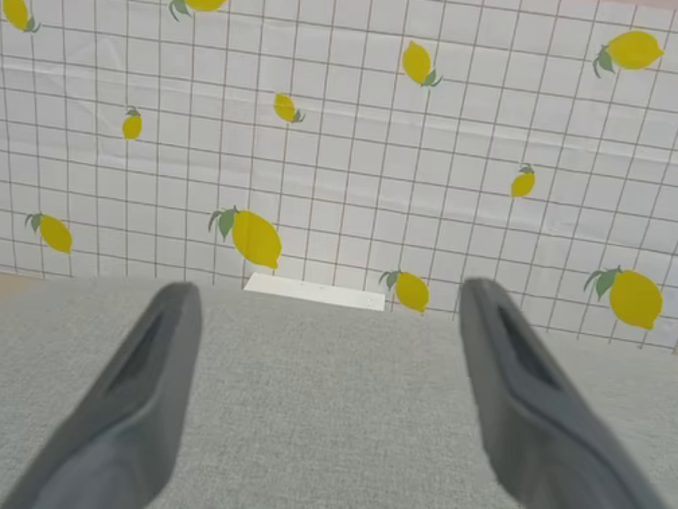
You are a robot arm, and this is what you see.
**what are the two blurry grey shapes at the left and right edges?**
The gripper's fingers

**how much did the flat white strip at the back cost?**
Can't tell the strip's price from a photo.

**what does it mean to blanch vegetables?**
Boil briefly, then chill in ice water

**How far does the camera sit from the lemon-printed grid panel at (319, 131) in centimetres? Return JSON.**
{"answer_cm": 98.4}

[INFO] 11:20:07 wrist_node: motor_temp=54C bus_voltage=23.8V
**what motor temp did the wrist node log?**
It logged a motor temp of 54 °C.

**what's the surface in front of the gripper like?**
Plain grey, fabric-like surface

